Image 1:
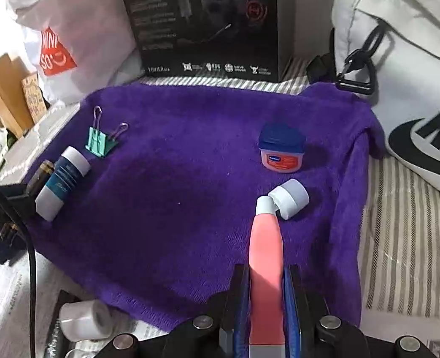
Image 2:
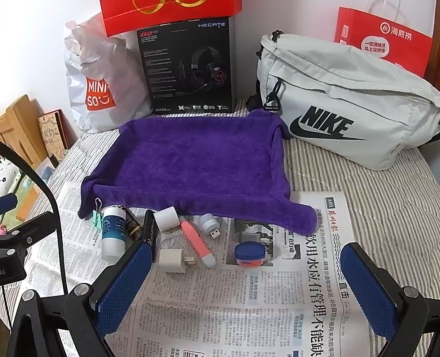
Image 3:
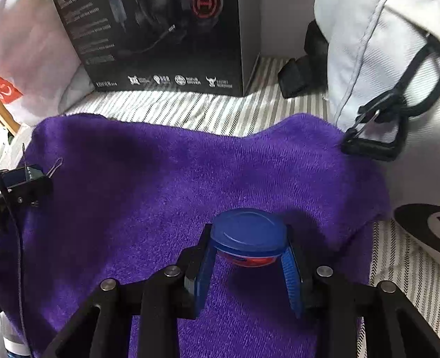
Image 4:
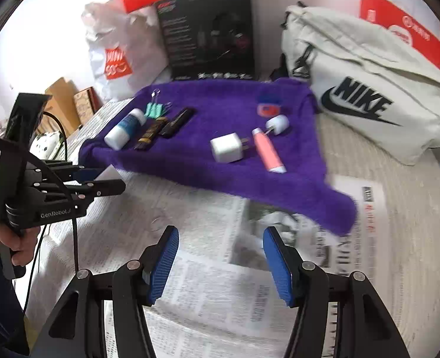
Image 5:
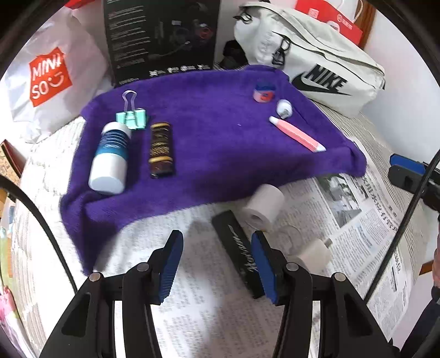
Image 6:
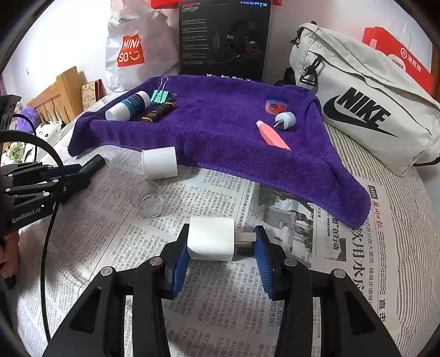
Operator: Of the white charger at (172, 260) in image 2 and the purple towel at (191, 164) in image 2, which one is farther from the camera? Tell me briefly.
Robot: My answer is the purple towel.
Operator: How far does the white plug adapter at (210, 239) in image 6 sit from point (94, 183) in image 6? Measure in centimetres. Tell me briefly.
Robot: 15.4 centimeters
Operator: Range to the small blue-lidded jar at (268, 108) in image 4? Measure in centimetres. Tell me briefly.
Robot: Depth: 25.5 centimeters.
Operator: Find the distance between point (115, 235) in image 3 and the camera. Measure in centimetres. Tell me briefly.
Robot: It's 14.6 centimeters away.
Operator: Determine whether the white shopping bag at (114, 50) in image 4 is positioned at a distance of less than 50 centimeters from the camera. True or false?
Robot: true
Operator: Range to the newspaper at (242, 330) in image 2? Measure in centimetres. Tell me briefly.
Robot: Looks like 20.2 centimeters.
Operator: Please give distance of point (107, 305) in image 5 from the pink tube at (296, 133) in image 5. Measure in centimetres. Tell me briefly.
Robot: Roughly 25.5 centimeters in a straight line.
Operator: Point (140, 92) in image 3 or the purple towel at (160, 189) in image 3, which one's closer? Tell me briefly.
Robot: The closer one is the purple towel at (160, 189) in image 3.
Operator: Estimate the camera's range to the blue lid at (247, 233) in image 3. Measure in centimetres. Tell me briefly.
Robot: The camera is 9.7 centimeters from the blue lid at (247, 233) in image 3.
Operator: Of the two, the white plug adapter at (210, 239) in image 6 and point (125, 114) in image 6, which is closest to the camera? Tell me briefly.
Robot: The white plug adapter at (210, 239) in image 6 is nearer the lens.
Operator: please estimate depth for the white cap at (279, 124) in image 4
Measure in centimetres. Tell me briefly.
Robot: 22.7 centimeters from the camera.
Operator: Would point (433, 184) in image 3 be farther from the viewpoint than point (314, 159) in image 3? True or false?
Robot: false
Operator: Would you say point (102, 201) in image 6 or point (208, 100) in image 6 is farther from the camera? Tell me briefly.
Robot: Point (208, 100) in image 6.
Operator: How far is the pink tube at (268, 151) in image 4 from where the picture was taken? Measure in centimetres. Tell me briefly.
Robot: Looks like 20.9 centimeters.
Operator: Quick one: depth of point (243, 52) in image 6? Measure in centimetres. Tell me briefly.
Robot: It's roughly 28.7 centimeters from the lens.
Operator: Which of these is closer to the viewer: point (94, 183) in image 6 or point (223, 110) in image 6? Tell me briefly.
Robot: Point (94, 183) in image 6 is closest.
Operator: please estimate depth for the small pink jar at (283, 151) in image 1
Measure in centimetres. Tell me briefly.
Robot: Around 19.1 centimeters.
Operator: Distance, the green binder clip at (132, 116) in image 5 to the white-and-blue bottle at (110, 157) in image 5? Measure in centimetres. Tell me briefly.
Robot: I'd say 8.6 centimeters.
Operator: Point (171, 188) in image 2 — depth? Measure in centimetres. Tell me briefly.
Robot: Depth: 36.5 centimeters.
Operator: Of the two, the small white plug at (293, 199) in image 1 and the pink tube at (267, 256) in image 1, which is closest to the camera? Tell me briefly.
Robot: It's the pink tube.
